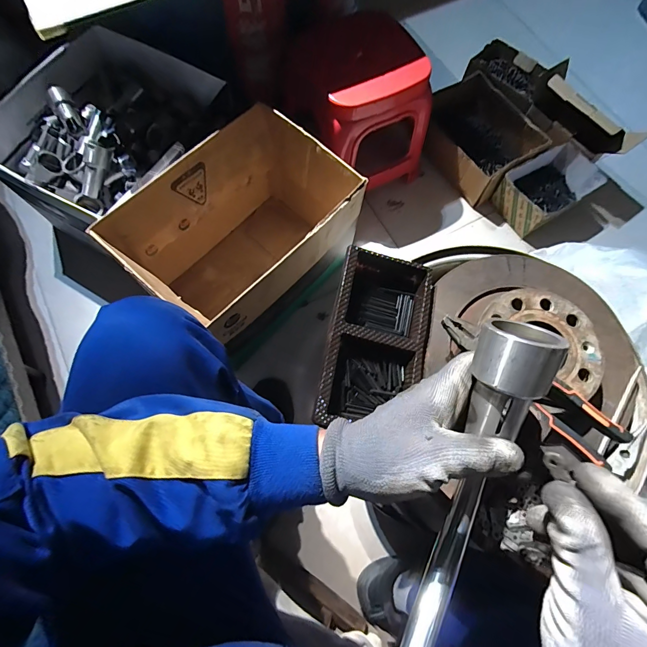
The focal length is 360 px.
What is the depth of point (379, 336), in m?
0.43
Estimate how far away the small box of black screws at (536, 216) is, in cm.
91.7
